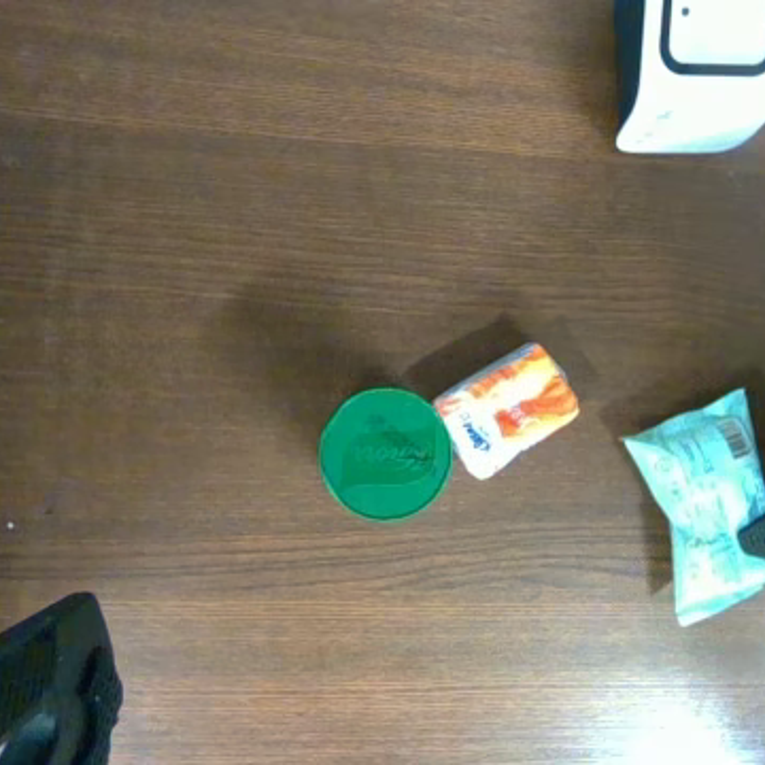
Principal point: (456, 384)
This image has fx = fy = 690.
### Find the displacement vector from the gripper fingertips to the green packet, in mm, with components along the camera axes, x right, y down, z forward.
(146, 10, 320)

